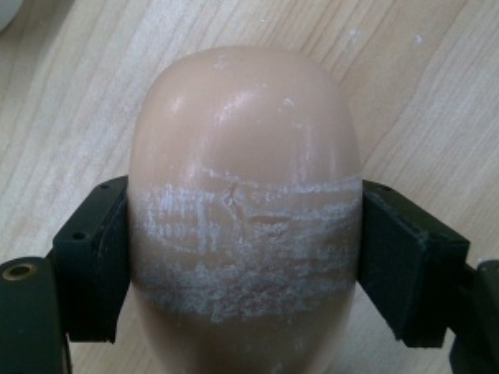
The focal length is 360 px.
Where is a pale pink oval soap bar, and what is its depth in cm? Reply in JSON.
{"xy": [244, 193], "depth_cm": 6.5}
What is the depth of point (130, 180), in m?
0.075
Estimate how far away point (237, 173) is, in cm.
6.4
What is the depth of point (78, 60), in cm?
11.3
